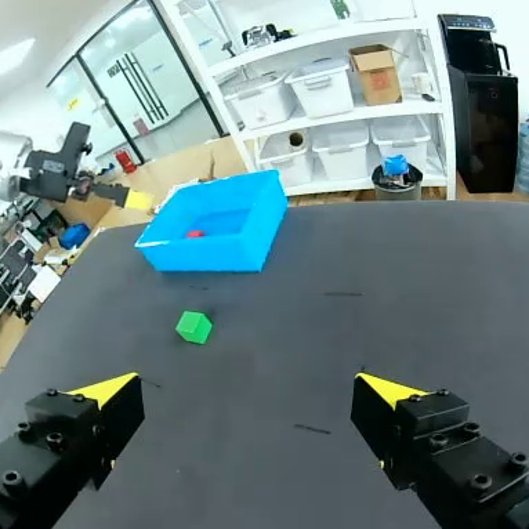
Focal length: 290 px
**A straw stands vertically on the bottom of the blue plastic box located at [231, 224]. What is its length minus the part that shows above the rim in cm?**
6.7

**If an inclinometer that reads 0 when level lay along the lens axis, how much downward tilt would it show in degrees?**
41

